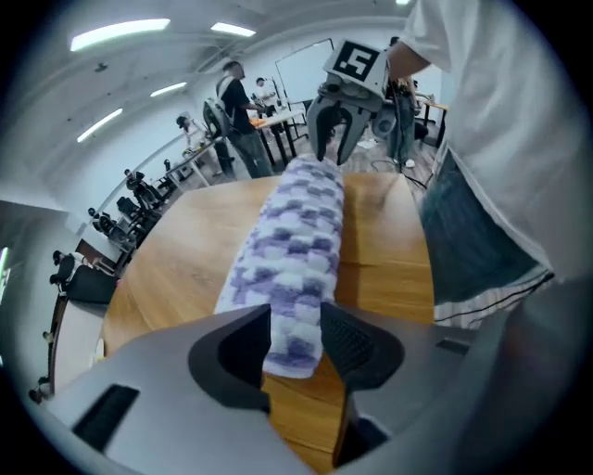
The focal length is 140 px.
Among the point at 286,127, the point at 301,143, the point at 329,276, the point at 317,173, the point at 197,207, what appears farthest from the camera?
the point at 301,143

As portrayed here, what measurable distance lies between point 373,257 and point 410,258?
60 millimetres

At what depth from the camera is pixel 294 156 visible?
2155 millimetres

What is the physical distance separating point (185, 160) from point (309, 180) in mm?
2970

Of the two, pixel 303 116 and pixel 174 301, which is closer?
pixel 174 301

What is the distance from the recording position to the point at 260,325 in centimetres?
7.7

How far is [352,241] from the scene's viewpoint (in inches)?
8.77

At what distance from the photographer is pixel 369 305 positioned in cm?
16.0

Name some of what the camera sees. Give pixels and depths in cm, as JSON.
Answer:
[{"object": "towel", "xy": [297, 232], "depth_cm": 17.2}]

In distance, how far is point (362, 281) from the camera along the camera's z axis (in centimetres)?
18.1

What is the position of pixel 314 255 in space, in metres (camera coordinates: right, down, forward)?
(0.021, 0.023, 0.157)

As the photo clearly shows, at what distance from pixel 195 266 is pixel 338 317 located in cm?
33.1

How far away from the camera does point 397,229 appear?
0.213 meters

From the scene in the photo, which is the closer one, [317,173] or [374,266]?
[374,266]

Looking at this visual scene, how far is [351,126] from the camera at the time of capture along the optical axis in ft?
0.585

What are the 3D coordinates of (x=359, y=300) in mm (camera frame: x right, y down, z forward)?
(84, 86, 168)

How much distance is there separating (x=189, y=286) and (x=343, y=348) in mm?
316

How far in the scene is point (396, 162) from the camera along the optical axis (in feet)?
5.022
